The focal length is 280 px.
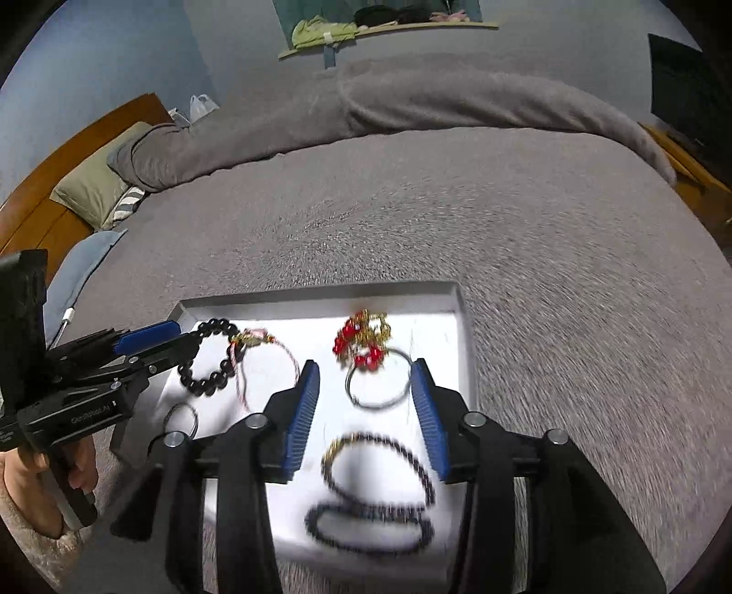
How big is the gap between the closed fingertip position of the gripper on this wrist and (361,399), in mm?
66

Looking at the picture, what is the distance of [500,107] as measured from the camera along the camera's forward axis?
42.9 centimetres

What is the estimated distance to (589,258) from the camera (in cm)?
20.6

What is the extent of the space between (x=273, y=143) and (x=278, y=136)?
24 mm

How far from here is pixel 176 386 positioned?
23.4 centimetres

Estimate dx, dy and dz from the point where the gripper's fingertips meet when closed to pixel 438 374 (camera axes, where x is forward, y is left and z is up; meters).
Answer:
(0.054, -0.051, -0.015)

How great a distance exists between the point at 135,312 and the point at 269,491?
15.52 inches

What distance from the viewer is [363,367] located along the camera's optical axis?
203 mm

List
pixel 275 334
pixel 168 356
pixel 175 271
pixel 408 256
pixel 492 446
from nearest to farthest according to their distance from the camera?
pixel 492 446 → pixel 168 356 → pixel 275 334 → pixel 408 256 → pixel 175 271

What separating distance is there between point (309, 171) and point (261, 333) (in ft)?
1.192

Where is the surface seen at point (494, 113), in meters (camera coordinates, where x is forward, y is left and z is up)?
(0.437, -0.272, 0.383)

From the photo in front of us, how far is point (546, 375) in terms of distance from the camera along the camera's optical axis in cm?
15.7

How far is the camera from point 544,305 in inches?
7.55

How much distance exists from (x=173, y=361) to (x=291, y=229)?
0.253m

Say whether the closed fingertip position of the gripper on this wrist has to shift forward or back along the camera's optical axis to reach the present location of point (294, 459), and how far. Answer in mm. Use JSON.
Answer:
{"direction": "back", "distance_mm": 61}

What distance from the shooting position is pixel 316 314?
9.52 inches

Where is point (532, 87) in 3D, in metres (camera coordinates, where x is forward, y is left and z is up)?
(0.391, -0.368, 0.459)

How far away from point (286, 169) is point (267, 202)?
0.134m

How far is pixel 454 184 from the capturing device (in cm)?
33.9

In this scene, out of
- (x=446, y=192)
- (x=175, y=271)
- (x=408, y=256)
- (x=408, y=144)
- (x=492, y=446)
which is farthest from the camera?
(x=408, y=144)

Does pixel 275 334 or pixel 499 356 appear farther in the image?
pixel 275 334

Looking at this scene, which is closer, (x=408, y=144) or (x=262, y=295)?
(x=262, y=295)

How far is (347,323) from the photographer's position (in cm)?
22.4

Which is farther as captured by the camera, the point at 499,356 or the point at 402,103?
the point at 402,103

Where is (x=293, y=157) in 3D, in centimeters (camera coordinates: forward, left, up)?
(57.4, 15.8, 32.6)

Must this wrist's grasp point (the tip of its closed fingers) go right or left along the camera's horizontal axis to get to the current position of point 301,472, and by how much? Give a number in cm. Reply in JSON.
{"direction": "left", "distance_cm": 4.2}

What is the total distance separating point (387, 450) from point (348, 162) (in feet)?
1.514
